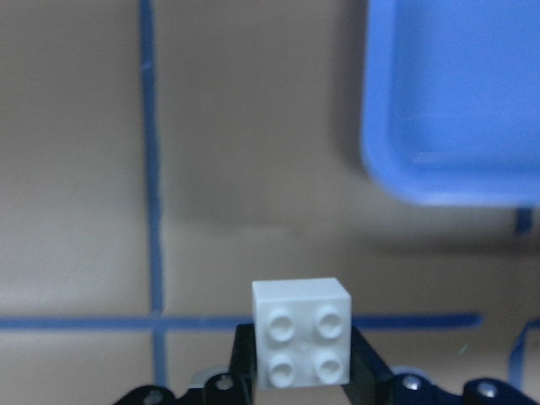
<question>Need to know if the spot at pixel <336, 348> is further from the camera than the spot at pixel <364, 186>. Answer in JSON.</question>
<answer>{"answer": false}</answer>
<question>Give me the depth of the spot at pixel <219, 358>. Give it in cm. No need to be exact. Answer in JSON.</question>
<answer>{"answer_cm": 27}</answer>
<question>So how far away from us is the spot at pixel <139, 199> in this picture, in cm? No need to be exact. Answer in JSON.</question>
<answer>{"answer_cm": 27}</answer>
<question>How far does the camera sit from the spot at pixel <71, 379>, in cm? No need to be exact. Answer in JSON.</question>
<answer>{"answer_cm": 28}</answer>
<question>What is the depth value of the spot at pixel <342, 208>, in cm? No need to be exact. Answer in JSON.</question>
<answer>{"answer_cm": 26}</answer>
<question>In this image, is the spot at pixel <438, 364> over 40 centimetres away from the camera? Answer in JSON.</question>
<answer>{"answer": false}</answer>
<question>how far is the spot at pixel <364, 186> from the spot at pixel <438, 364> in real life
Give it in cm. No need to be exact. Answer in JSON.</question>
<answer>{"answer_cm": 13}</answer>
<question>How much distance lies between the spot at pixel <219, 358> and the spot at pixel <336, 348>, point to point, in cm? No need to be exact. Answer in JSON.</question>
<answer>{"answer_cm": 16}</answer>
